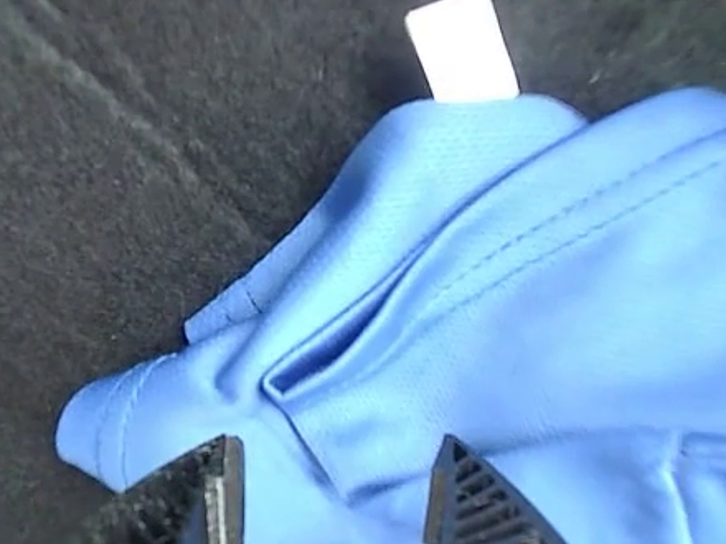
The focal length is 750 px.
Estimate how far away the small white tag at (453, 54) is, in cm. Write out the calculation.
Real size ≈ 1.6 cm
Edges: (423, 65), (503, 38)
Apparent size = sqrt((503 - 423)^2 + (65 - 38)^2) = 84 px
Distance = focal length * real size / apparent size = 750 * 1.6 / 84 = 14.3 cm
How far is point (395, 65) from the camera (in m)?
0.150
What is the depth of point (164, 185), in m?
0.159
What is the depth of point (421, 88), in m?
0.152
